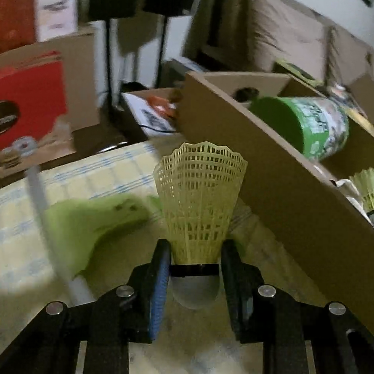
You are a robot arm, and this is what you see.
- point 45,167 depth value (mm): 478
- distance camera to point 365,276 (mm): 146
- Distance (the cardboard box located at 304,200, point 367,151) (mm): 223
